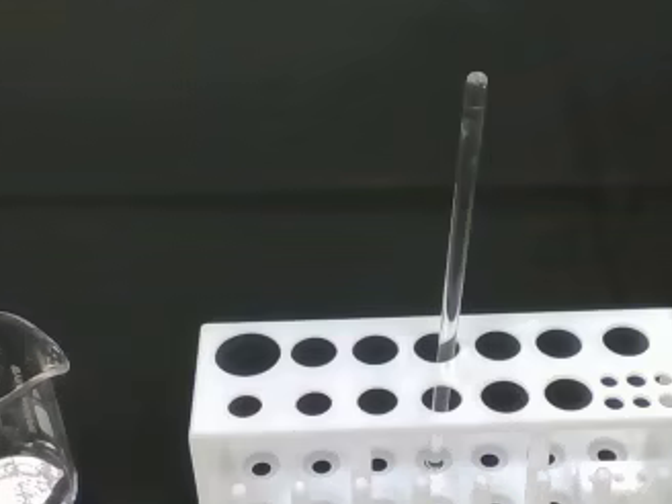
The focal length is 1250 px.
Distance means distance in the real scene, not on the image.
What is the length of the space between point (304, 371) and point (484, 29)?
47.4 cm

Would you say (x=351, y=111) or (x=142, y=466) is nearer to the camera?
(x=142, y=466)

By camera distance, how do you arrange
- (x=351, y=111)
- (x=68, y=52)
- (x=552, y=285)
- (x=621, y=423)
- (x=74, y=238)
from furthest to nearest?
(x=68, y=52) > (x=351, y=111) > (x=74, y=238) > (x=552, y=285) > (x=621, y=423)

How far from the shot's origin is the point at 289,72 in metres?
0.927

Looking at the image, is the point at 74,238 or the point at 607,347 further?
the point at 74,238

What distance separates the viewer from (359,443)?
55.0 centimetres

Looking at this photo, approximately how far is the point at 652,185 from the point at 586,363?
0.912ft

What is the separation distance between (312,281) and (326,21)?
305 mm

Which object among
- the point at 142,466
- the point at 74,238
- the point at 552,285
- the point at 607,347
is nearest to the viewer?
the point at 607,347

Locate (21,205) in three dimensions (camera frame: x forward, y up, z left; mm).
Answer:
(816, 29, 201)

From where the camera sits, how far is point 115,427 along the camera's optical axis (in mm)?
668

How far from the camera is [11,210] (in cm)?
81.3

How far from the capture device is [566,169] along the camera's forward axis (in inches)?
32.59

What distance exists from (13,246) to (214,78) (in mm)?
215

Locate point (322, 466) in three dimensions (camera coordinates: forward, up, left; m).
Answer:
(0.574, -0.099, 0.006)

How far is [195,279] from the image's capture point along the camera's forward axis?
2.478 ft

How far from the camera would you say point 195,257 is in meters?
0.771

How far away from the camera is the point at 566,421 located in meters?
0.539

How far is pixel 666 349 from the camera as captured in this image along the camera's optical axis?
57.0cm

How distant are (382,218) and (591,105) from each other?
0.640 ft

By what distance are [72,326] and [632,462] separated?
0.334 metres

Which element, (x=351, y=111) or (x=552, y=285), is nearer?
(x=552, y=285)

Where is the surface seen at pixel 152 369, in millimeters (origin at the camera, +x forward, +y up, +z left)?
(699, -66, 101)
